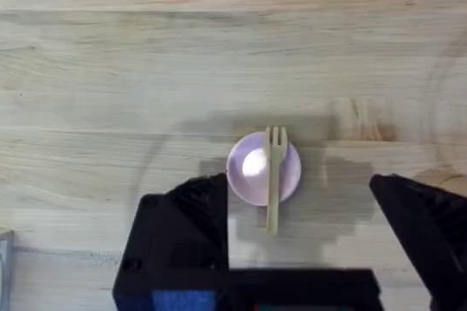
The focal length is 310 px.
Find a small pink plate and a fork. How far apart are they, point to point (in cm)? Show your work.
Small pink plate: pixel (246, 161), depth: about 34.5 cm
Fork: pixel (276, 142), depth: about 33.1 cm
Difference in the image plane: about 3.6 cm
Depth difference = 34.5 - 33.1 = 1.4 cm
Distance = sqrt(difference in the image plane^2 + depth difference^2) = sqrt(3.6^2 + 1.4^2) = 3.9 cm
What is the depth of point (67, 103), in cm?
36.3
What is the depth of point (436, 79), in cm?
33.4
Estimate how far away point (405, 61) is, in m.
0.34
